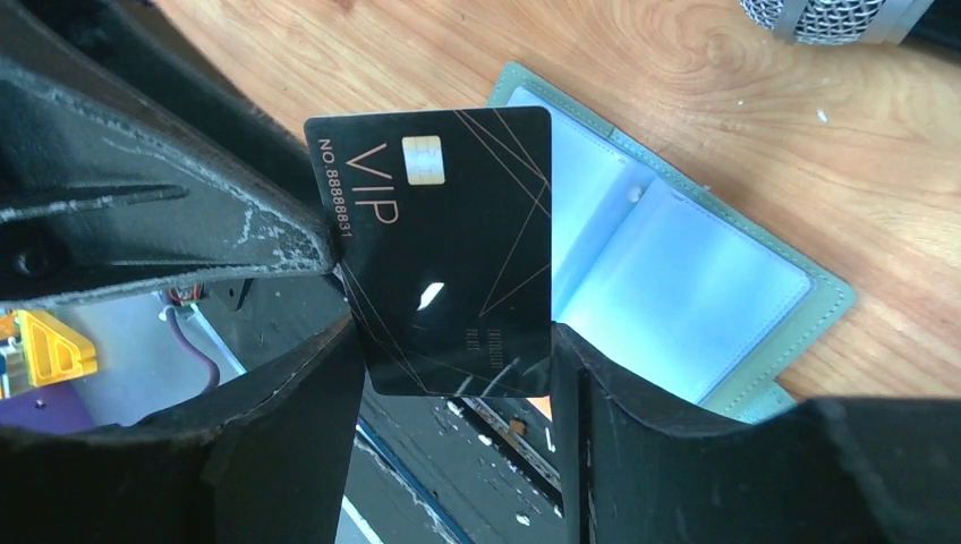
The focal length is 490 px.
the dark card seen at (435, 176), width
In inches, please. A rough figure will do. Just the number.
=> 2
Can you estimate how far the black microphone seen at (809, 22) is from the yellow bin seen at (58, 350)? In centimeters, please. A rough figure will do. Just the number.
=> 74
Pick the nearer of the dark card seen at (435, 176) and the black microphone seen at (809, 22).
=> dark card
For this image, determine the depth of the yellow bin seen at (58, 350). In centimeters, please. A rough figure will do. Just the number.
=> 56
